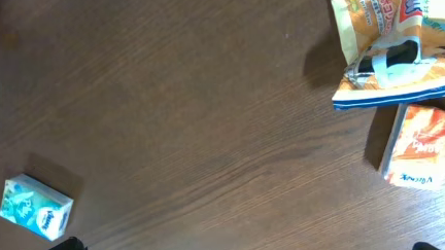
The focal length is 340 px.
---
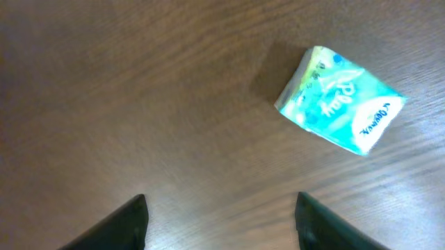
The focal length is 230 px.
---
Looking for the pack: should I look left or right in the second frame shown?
Right.
